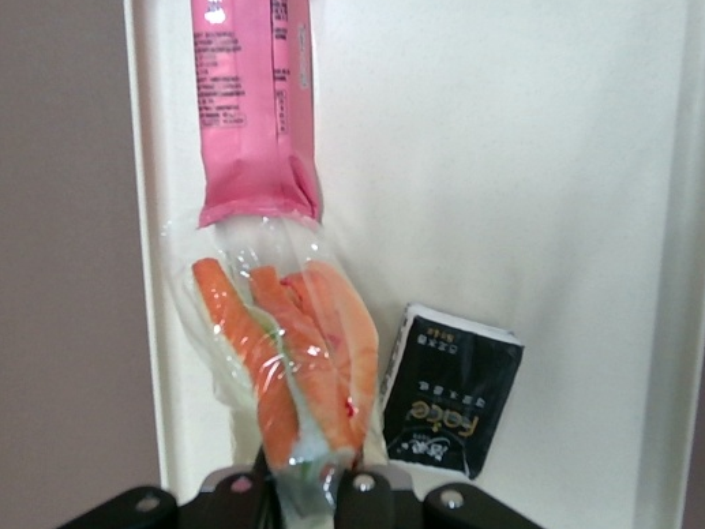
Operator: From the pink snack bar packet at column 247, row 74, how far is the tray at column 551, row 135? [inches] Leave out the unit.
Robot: 5.5
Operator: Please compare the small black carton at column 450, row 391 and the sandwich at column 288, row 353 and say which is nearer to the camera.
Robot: sandwich
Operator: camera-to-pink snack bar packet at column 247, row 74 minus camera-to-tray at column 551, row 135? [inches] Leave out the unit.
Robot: -1.6
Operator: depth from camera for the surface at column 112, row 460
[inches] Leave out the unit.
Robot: 10.7
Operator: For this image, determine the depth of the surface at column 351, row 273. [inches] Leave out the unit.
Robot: 9.9
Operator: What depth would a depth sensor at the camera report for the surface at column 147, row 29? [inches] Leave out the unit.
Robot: 9.0
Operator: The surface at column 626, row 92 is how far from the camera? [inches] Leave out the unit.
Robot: 9.4
